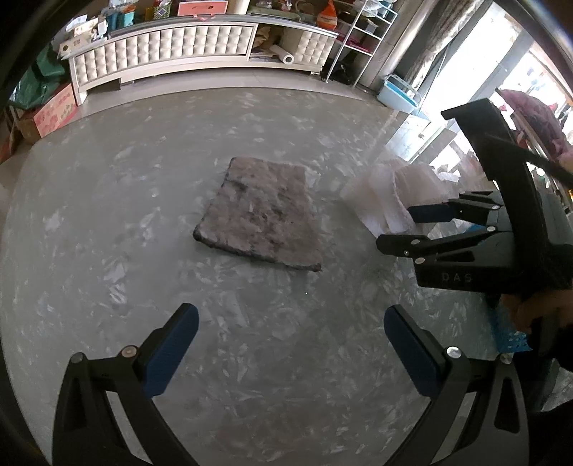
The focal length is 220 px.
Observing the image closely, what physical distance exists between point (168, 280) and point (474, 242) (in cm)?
20.5

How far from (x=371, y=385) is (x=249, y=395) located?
0.293ft

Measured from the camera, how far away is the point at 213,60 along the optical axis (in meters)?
0.878

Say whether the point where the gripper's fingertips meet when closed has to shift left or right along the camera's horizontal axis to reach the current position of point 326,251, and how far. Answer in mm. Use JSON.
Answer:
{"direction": "right", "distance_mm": 28}

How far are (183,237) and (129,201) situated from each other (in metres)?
0.059

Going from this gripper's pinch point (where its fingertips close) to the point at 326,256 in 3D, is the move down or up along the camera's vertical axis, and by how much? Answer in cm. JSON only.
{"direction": "up", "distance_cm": 2.3}

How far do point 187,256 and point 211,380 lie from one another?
0.081 meters

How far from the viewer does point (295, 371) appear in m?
0.124

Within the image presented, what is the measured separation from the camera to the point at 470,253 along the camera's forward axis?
0.334ft

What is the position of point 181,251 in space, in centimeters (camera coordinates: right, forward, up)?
(-7.3, 13.6, -0.7)

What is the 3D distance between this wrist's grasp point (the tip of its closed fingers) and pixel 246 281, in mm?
32

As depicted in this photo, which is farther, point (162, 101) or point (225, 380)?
point (162, 101)

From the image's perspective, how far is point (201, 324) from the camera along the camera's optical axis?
0.394 ft

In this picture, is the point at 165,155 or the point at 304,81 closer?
the point at 165,155

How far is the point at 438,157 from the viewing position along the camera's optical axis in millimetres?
348

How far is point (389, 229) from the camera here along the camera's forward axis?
17.4 cm

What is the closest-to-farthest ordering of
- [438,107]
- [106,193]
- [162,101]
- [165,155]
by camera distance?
[106,193] → [165,155] → [162,101] → [438,107]

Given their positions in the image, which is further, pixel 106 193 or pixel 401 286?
pixel 401 286

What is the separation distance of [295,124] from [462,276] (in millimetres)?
229

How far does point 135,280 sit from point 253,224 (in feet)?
0.300

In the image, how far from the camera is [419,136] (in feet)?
1.178

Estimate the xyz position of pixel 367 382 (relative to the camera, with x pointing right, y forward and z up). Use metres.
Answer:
(0.058, 0.132, -0.105)

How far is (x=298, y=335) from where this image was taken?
0.443ft

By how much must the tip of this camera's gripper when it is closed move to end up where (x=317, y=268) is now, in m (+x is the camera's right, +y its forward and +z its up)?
(0.019, 0.023, 0.015)

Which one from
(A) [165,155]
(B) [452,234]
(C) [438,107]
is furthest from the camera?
(C) [438,107]

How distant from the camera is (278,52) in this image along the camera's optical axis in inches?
41.39

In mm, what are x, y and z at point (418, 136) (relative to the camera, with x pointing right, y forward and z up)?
(262, 357, 213)
